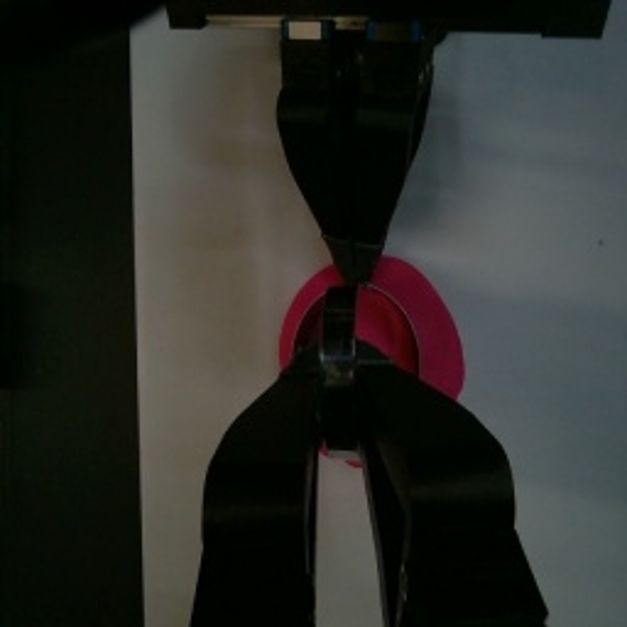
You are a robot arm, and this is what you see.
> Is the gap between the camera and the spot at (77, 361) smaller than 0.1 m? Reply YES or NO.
NO
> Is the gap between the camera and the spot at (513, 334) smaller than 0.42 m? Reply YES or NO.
YES
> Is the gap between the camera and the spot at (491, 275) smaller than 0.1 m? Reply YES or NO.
NO
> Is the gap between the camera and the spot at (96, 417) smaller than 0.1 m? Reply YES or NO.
NO
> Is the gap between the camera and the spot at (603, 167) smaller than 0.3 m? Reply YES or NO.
YES
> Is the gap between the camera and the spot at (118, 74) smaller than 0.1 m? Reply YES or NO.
NO
